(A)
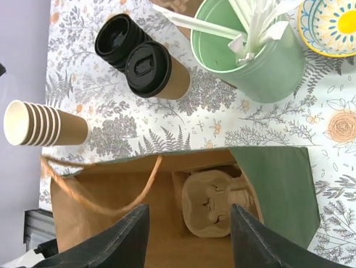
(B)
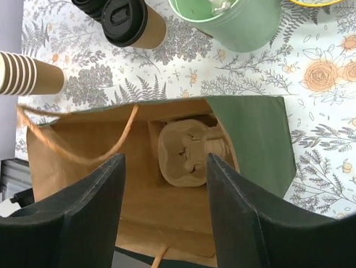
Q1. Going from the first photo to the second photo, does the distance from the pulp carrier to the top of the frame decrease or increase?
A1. decrease

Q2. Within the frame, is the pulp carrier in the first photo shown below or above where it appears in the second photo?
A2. below

